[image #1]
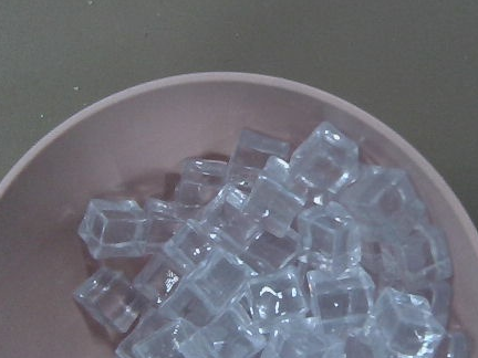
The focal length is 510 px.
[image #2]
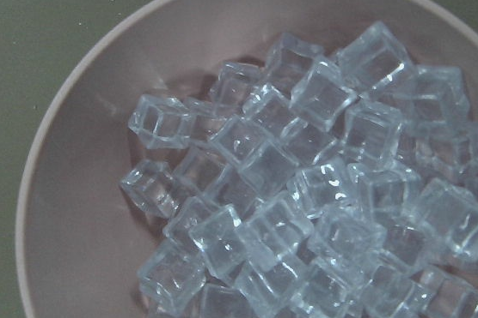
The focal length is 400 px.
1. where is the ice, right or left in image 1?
Left.
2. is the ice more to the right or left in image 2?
Right.
